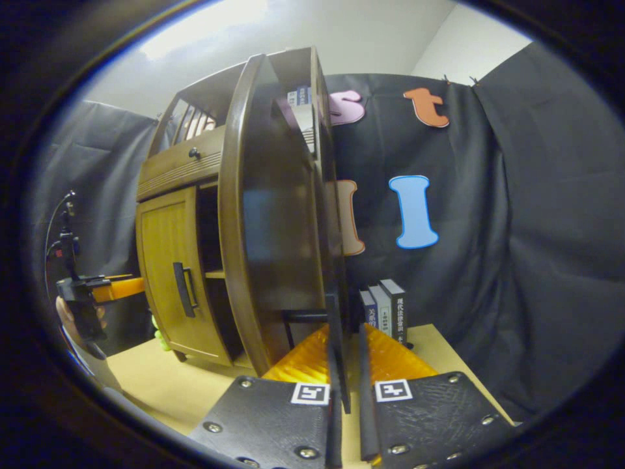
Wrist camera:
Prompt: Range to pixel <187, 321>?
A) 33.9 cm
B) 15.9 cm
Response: A

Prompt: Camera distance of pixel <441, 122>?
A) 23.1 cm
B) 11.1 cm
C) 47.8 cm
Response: C

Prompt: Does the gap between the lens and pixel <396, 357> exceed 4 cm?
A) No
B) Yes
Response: B

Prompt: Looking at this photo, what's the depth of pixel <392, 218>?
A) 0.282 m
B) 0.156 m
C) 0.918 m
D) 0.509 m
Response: D

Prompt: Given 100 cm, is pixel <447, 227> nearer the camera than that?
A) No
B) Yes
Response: B

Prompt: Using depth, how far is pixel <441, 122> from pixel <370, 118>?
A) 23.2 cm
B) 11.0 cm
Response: A

